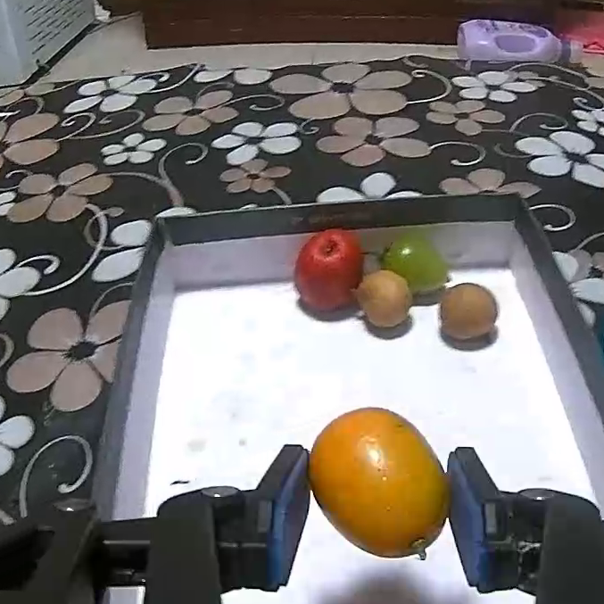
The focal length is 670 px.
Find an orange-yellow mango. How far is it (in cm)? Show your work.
Location: (379, 482)
Edges: (324, 427), (435, 538)
Apparent span = √((435 − 324)² + (538 − 427)²) = 157 px
True span ≈ 3.6 cm
Distance from the camera = focal length × true span ÷ apparent span = 670 × 3.6 ÷ 157 = 15.4 cm
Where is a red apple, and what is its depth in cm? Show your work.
Location: (328, 269)
Edges: (316, 315), (339, 228)
Apparent span = √((339 − 316)² + (315 − 228)²) = 90 px
True span ≈ 4.0 cm
Distance from the camera = focal length × true span ÷ apparent span = 670 × 4.0 ÷ 90 = 29.8 cm
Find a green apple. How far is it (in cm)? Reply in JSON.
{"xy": [415, 263], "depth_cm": 30.5}
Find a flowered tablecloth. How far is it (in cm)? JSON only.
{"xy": [25, 176], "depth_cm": 41.1}
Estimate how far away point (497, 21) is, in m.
1.678
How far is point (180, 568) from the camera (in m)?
0.079
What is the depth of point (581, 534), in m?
0.089
